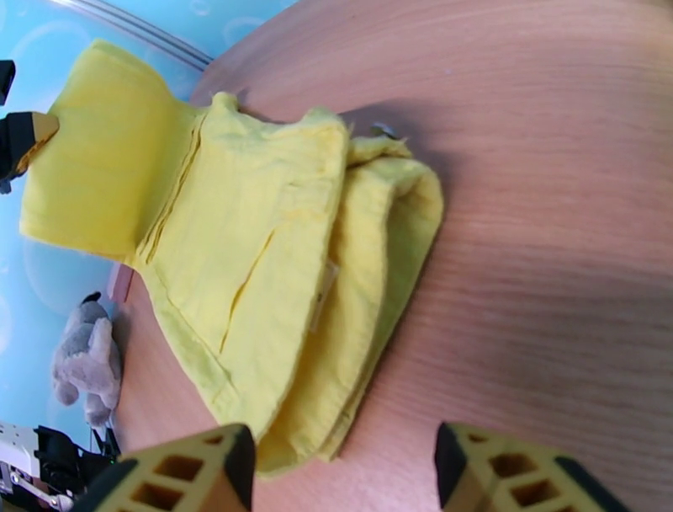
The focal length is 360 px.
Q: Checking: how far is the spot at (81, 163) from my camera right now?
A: About 27.5 centimetres
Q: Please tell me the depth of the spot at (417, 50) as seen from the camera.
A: About 19.6 centimetres
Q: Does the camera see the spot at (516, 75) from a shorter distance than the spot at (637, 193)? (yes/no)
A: No
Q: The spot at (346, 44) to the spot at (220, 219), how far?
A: About 18.0 centimetres
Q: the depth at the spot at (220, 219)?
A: About 26.5 centimetres
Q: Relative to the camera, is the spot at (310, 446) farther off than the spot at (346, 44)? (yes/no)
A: No
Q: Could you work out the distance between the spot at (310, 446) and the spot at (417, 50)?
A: About 23.5 centimetres
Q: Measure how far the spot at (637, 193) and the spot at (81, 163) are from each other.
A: About 43.5 centimetres
